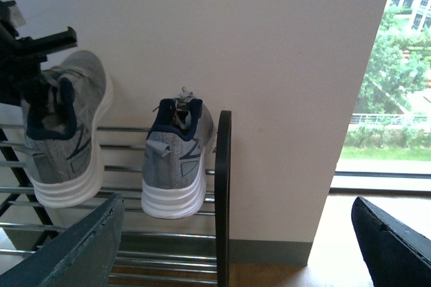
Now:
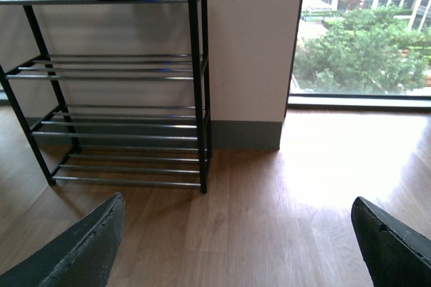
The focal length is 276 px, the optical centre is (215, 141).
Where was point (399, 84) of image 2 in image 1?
[400, 86]
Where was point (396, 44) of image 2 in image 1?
[397, 45]
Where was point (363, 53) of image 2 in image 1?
hidden
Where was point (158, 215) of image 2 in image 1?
hidden
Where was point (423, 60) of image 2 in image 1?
[424, 63]
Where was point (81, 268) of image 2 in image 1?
on the gripper
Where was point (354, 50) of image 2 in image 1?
hidden
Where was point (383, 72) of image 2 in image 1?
[384, 74]
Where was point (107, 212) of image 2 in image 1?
on the gripper
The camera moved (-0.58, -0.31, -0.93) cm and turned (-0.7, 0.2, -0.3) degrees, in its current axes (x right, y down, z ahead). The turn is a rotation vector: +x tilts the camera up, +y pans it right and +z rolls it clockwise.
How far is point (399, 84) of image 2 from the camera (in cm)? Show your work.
In image 1: (400, 86)
Lens distortion: small
Corrected for the turn = (400, 86) rotated by (0.7, -0.2, 0.3) degrees = (399, 84)
Parallax in x = 399 - 399 = 0 px, too small to triangulate
Depth ≈ 122.7 cm
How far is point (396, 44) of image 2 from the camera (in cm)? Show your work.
In image 1: (397, 45)
Lens distortion: small
Corrected for the turn = (397, 45) rotated by (0.7, -0.2, 0.3) degrees = (397, 42)
Parallax in y = 42 - 44 = -2 px, too small to triangulate
Depth ≈ 113.5 cm
